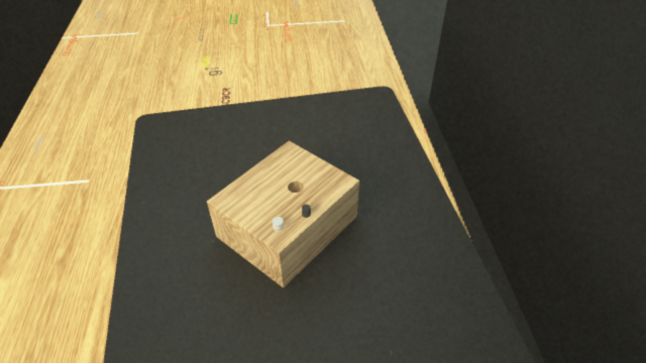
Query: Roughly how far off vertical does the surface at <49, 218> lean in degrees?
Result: 90 degrees
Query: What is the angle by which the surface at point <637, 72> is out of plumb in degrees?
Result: 0 degrees
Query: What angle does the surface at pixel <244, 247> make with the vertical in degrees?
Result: 0 degrees
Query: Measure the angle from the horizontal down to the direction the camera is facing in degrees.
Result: 45 degrees
